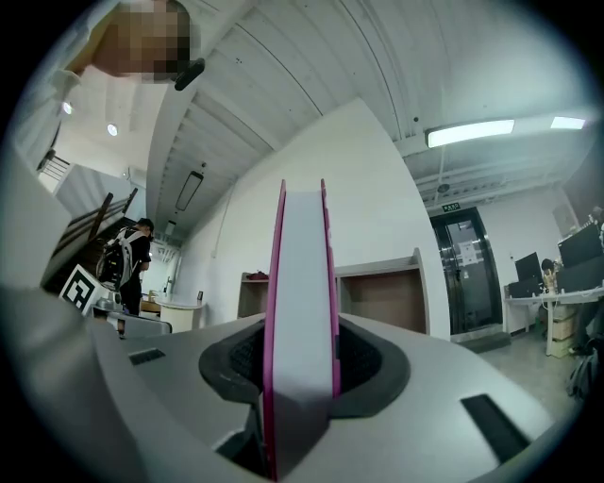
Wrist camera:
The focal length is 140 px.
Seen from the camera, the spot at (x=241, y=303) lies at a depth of 76.8 centimetres.
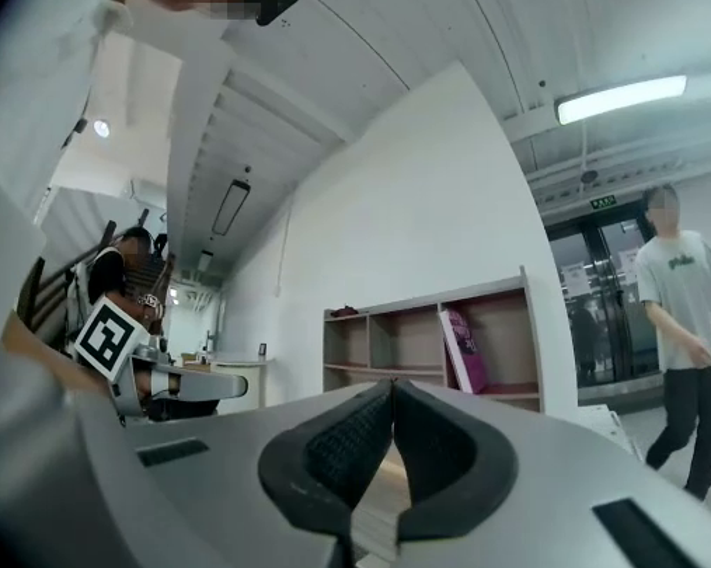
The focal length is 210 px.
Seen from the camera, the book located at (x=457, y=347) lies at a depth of 50.0 centimetres.
